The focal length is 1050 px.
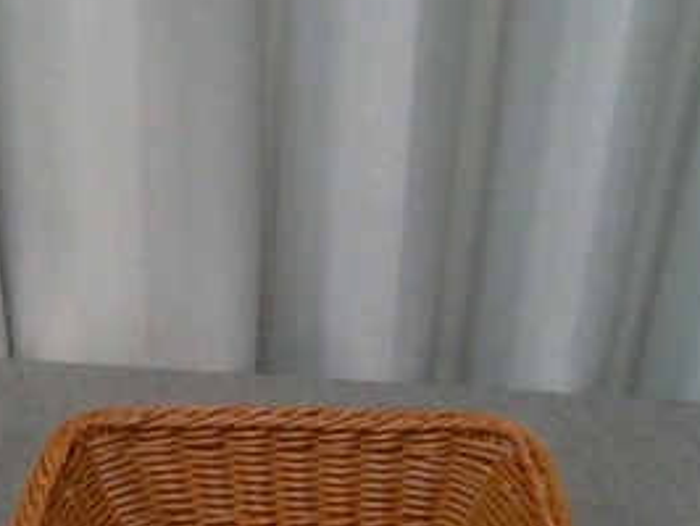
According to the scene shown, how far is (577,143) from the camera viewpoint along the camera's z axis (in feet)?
2.127

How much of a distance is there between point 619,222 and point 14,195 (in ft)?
1.243

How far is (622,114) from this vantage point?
635mm

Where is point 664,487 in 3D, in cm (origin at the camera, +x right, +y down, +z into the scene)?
(17.8, 12.9, 60.7)

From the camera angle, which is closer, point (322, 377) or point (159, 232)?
point (159, 232)

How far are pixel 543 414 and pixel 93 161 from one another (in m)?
0.324

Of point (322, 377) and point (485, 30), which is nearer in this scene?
point (485, 30)

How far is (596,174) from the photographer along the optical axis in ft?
2.129

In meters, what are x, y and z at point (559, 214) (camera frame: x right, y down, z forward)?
(0.126, -0.028, 0.668)

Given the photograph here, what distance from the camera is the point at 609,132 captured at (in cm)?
63.7

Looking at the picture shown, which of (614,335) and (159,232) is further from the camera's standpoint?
(614,335)

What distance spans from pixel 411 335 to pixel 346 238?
82 mm

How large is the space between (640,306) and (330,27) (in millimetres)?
276

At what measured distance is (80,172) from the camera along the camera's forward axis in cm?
64.8

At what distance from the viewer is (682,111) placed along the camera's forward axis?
26.29 inches

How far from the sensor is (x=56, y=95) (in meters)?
0.631

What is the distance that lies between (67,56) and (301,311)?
221 mm

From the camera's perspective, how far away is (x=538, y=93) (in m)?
0.653

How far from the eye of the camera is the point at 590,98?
25.04 inches

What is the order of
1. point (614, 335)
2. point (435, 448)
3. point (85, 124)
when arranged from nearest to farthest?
point (435, 448) < point (85, 124) < point (614, 335)

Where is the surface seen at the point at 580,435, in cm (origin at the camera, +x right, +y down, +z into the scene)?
(14.1, 10.7, 65.7)

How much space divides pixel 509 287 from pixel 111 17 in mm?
302

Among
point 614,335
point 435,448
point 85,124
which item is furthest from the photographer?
point 614,335
